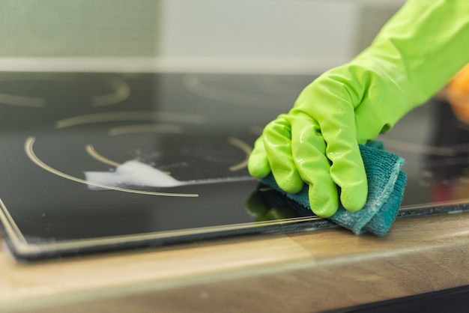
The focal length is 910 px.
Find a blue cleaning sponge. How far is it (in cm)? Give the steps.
Location: (377, 193)
Edges: (261, 181), (404, 184)
Apparent span = sqrt((404 - 261)**2 + (184 - 181)**2) = 143 px
True span ~ 12.0 cm
Distance from the camera = focal length * true span / apparent span = 910 * 12.0 / 143 = 76.4 cm
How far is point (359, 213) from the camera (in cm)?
75.6
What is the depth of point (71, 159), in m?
0.895
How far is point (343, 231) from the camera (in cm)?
76.0
